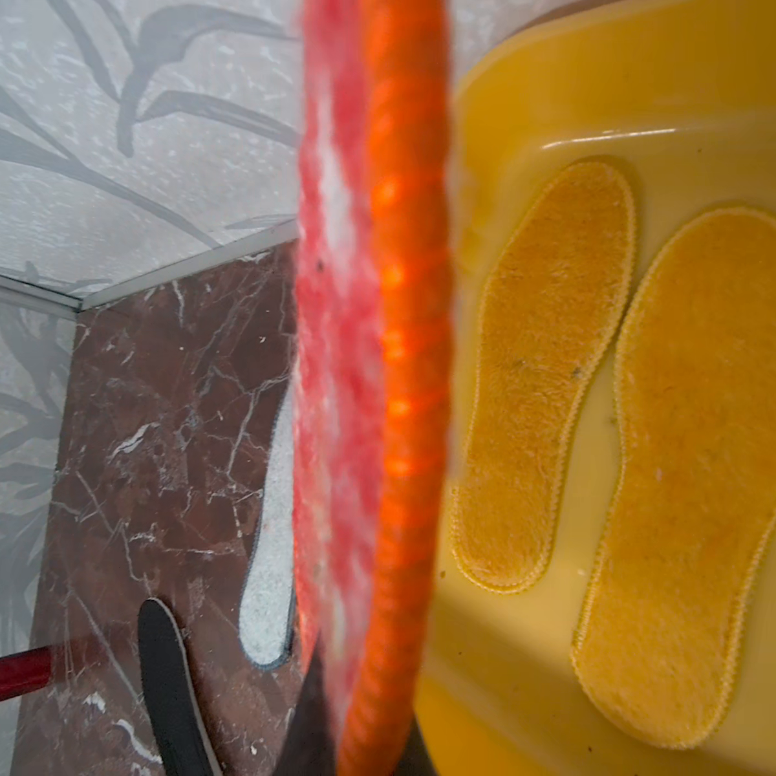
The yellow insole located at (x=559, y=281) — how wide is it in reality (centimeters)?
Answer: About 6.3 centimeters, judging by the image.
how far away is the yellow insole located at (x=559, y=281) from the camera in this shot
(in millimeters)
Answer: 255 millimeters.
